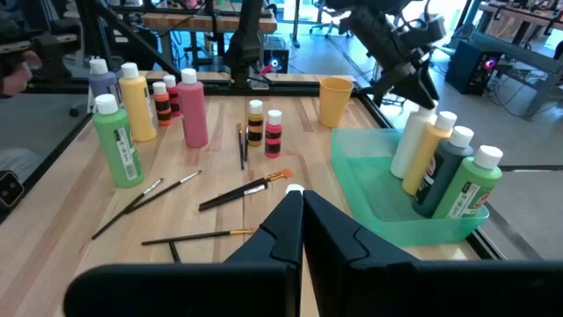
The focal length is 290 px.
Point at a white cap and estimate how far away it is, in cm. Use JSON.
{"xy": [489, 153], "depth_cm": 37.0}
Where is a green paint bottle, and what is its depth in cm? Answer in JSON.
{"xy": [112, 126], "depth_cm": 43.2}
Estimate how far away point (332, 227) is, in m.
0.07
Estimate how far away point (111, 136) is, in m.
0.44
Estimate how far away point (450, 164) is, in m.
0.42
